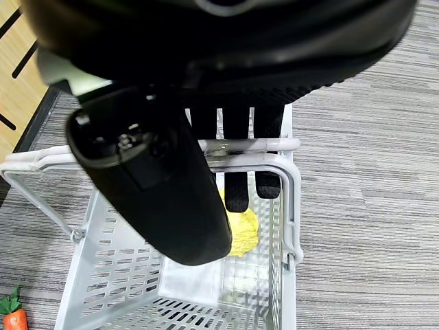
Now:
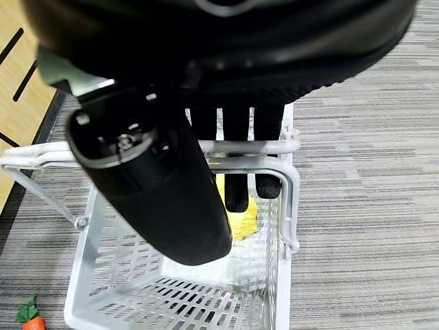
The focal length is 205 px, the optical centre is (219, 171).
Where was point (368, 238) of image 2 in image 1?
[365, 260]
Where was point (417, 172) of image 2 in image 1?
[419, 198]
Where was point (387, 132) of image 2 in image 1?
[394, 153]
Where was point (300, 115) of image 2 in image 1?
[309, 126]
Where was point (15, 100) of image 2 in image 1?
[14, 76]
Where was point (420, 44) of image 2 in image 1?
[432, 67]
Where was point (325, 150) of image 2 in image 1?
[331, 165]
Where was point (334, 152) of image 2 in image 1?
[339, 168]
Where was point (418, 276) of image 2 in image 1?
[411, 302]
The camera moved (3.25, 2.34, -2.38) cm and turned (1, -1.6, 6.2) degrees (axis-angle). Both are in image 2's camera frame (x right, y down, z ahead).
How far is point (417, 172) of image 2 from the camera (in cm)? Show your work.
In image 1: (419, 198)
Lens distortion: small
With the camera's turn undone = (419, 198) rotated by (-1, 1.6, -6.2) degrees = (433, 180)
Disparity in x = 433 - 417 = 16 px
Pixels from centre = 433 - 219 = 214 px
Depth = (focal length * move right - pixels from centre * move ahead) / disparity = (205 * 3.25 - 214 * (-2.38)) / 16 = (666.25 - (-509.32)) / 16 = 1175.57 / 16 = 73.5 cm
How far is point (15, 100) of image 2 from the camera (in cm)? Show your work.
In image 1: (14, 76)
Lens distortion: small
With the camera's turn undone = (14, 76) rotated by (-1, 1.6, -6.2) degrees = (18, 104)
Disparity in y = 104 - 100 = 4 px, too small to triangulate
Estimated depth ≈ 66.6 cm
